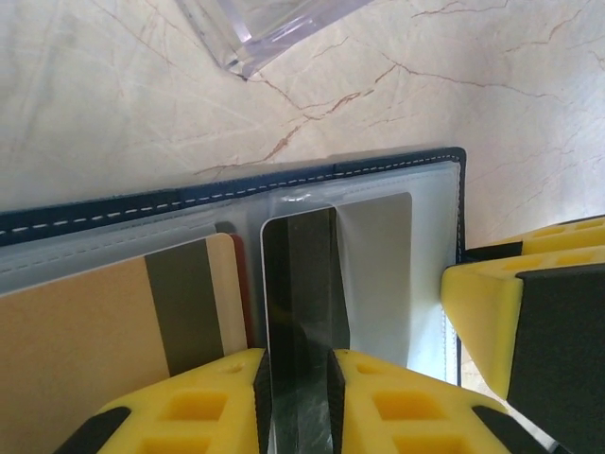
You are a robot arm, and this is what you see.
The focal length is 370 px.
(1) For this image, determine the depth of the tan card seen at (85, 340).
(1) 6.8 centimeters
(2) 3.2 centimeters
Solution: 1
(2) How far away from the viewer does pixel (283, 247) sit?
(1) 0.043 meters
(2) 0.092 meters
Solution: 2
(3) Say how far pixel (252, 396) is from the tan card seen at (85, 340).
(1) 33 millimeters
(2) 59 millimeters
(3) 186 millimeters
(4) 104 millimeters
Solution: 1
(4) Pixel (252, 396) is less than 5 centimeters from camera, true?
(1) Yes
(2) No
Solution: 2
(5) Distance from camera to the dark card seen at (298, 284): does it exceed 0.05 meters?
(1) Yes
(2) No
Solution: 1
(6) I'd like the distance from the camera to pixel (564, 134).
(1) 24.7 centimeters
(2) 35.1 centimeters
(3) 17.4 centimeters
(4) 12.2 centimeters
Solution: 3
